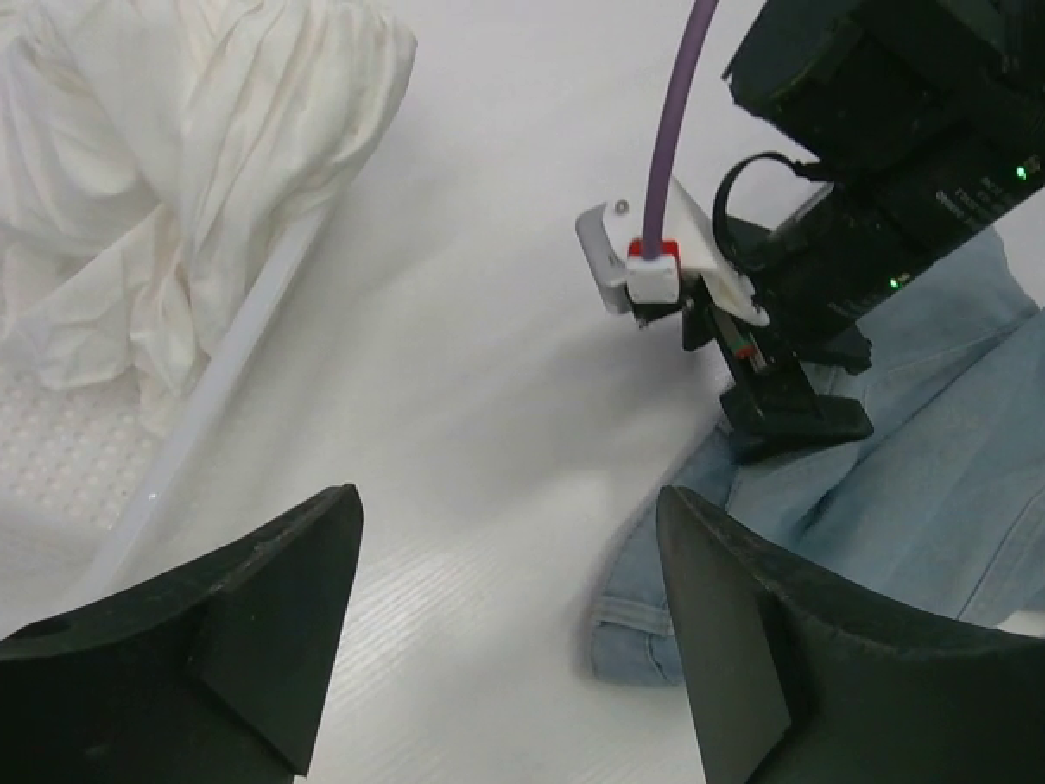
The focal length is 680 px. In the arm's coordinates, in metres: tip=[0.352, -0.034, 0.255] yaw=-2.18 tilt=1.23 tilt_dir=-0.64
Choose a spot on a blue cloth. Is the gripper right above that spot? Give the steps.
Blue cloth: pixel (949, 513)
Spot straight below the gripper: (482, 588)
Error right in the image ≈ 0.269 m
Error up in the image ≈ 0.038 m
Image right, in the arm's axes = (cos(yaw), sin(yaw)) = (cos(-2.18), sin(-2.18)) = (-0.572, -0.820)
Image up, in the arm's axes = (-sin(yaw), cos(yaw)) = (0.820, -0.572)
Move = error right * image right + error up * image up = 0.269 * (-0.572, -0.820) + 0.038 * (0.820, -0.572) = (-0.123, -0.242) m
New position = tip + move = (0.352, -0.034) + (-0.123, -0.242) = (0.229, -0.276) m
Distance to move = sqrt((-0.123)^2 + (-0.242)^2) = 0.271 m
Lined up (within 0.02 m)? 0.271 >= 0.02, so no
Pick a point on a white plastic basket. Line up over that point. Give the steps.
White plastic basket: pixel (76, 487)
Spot straight below the gripper: (482, 588)
Error right in the image ≈ -0.222 m
Error up in the image ≈ 0.052 m
Image right, in the arm's axes = (cos(yaw), sin(yaw)) = (cos(-2.18), sin(-2.18)) = (-0.572, -0.820)
Image up, in the arm's axes = (-sin(yaw), cos(yaw)) = (0.820, -0.572)
Move = error right * image right + error up * image up = -0.222 * (-0.572, -0.820) + 0.052 * (0.820, -0.572) = (0.170, 0.152) m
New position = tip + move = (0.352, -0.034) + (0.170, 0.152) = (0.522, 0.118) m
Distance to move = sqrt(0.170^2 + 0.152^2) = 0.228 m
Lined up already (within 0.02 m)? 0.228 >= 0.02, so no
